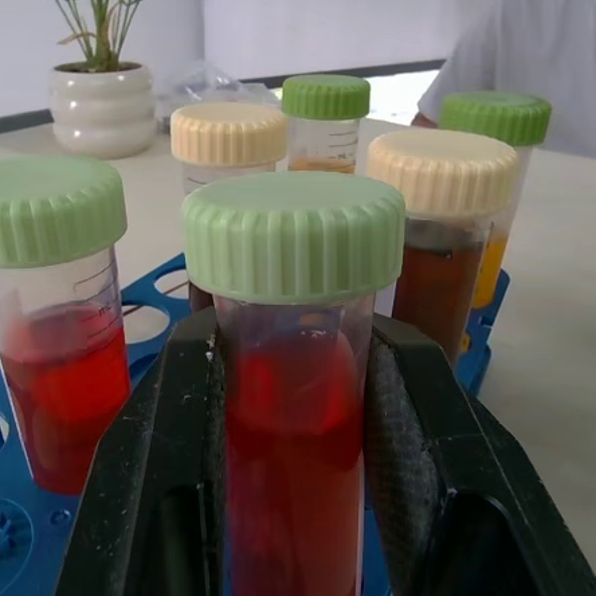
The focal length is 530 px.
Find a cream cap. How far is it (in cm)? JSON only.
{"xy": [450, 173], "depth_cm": 11.3}
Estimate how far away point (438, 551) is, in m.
0.061
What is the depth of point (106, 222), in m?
0.101
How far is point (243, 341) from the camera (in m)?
0.077
